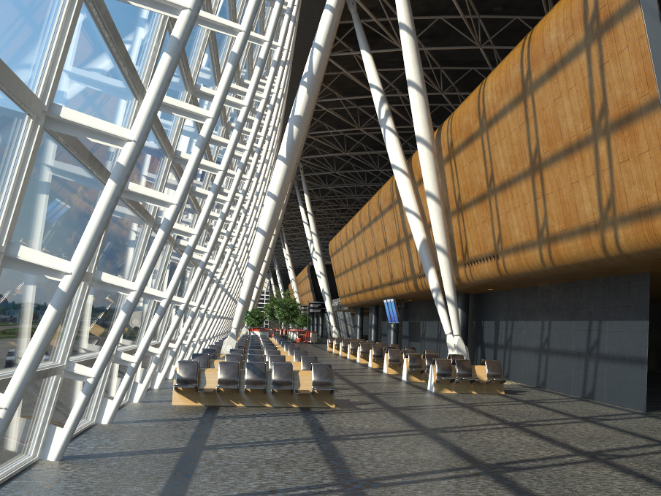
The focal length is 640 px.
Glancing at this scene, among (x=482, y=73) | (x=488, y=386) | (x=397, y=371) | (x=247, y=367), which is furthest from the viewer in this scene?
(x=482, y=73)

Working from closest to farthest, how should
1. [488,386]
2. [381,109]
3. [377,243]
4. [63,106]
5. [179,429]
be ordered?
[63,106] → [179,429] → [488,386] → [381,109] → [377,243]

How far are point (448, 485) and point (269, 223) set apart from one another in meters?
14.2

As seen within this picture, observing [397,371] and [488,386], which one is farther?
[397,371]

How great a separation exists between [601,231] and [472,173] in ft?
20.8

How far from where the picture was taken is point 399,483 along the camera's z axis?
667 centimetres

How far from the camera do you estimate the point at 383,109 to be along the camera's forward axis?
24.5 m

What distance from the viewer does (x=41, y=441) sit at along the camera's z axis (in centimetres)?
727

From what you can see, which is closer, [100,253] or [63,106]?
[63,106]

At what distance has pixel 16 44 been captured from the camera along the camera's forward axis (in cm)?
452

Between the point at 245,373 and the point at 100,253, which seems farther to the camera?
the point at 245,373

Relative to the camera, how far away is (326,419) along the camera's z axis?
438 inches

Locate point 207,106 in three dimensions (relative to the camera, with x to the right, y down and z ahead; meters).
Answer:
(-2.41, -2.76, 13.10)

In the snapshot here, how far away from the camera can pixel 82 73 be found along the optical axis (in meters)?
5.89

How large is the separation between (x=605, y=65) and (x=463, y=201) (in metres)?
8.19

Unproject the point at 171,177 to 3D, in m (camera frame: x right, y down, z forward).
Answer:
(-2.74, -1.19, 11.29)

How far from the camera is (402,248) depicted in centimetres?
2772

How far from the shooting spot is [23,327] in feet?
19.6

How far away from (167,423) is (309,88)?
40.5 feet

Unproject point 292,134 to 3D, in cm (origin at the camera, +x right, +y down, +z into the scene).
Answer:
(-114, -336, 1989)

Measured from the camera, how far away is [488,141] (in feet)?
55.7

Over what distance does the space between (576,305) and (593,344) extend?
1.35 m

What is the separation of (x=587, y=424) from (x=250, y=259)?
11736 millimetres
